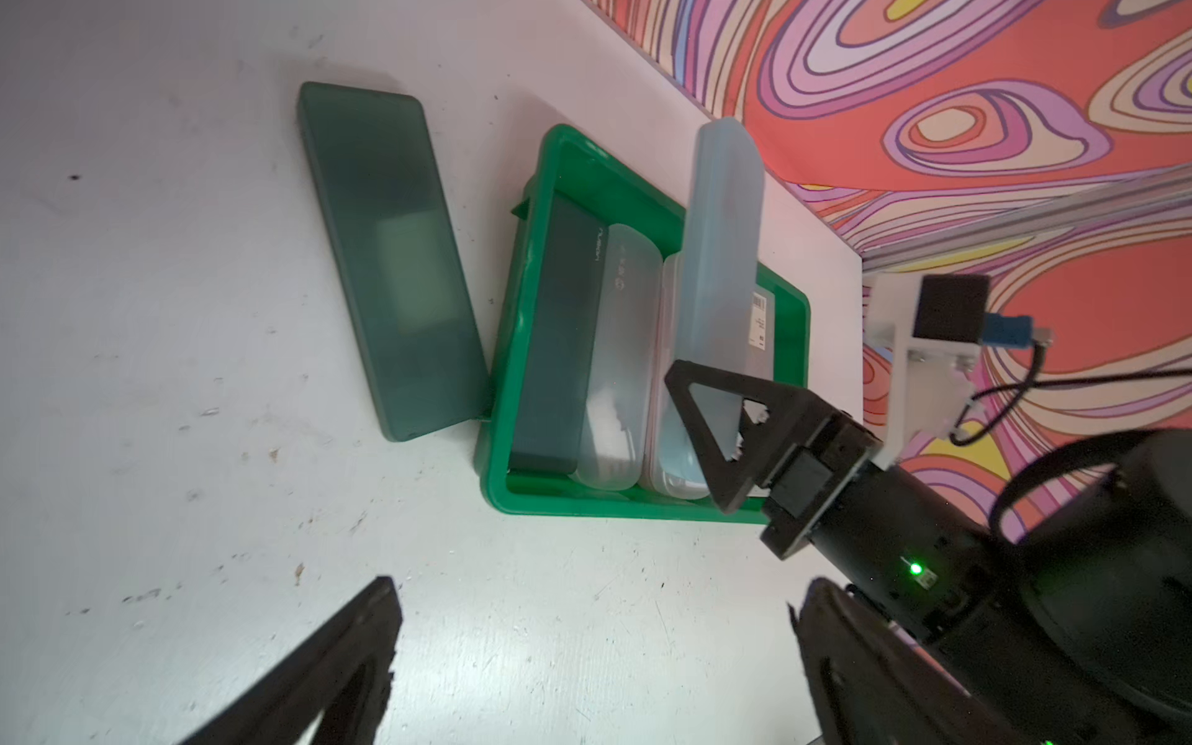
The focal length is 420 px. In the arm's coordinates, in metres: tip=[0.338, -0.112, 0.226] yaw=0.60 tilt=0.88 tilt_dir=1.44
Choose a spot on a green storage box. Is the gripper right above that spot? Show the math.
Green storage box: at (581, 172)
Where the gripper would land: (385, 493)
Offset right in the picture ≈ 0.112 m
Offset up in the picture ≈ 0.217 m
Picture right, in the arm's axes = (cos(yaw), sin(yaw)) = (cos(0.60), sin(0.60)) = (0.825, 0.565)
Picture up, in the arm's axes = (-sin(yaw), cos(yaw)) = (-0.565, 0.825)
Move = offset right × picture right + offset up × picture up = 0.112 × (0.825, 0.565) + 0.217 × (-0.565, 0.825) = (-0.030, 0.242) m
Goal = tip + move = (0.338, -0.112) + (-0.030, 0.242) = (0.308, 0.130) m
Distance to move = √((-0.030)² + 0.242²) = 0.244 m
Lined up (within 0.02 m)? 0.244 ≥ 0.02, so no
